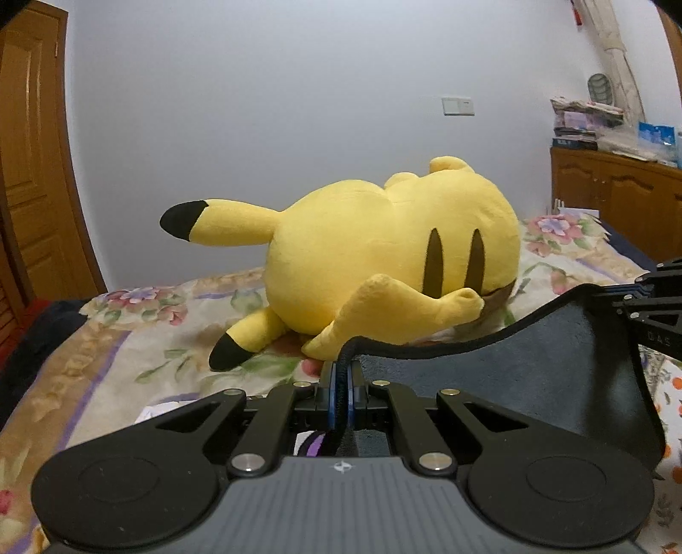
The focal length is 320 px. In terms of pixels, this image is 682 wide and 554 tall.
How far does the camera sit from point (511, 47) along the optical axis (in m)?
1.149

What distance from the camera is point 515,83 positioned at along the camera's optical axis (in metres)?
1.243

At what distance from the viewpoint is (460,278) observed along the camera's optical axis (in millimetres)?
412

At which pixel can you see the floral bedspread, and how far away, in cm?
(128, 341), 49.9 cm

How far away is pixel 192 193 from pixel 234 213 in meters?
1.174

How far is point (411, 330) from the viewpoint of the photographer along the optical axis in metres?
0.364

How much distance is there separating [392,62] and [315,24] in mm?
410

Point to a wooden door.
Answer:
(30, 170)

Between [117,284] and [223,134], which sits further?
[117,284]

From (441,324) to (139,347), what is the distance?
51.1 centimetres

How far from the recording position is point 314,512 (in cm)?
4.6

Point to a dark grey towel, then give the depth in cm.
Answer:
(532,374), 20.5 cm

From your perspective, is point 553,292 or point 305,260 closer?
point 305,260

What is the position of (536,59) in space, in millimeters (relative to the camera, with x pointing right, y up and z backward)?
(1090, 1340, -1172)

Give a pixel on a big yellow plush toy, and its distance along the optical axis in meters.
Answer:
(383,260), 0.394 meters

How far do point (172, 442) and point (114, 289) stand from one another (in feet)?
6.234

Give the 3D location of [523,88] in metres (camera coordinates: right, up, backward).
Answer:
(0.982, 1.134, -1.254)

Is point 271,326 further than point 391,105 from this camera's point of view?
No

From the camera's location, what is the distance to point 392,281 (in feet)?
1.054

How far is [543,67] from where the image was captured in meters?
1.189

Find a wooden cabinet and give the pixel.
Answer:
(617,191)

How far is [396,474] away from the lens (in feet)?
0.186
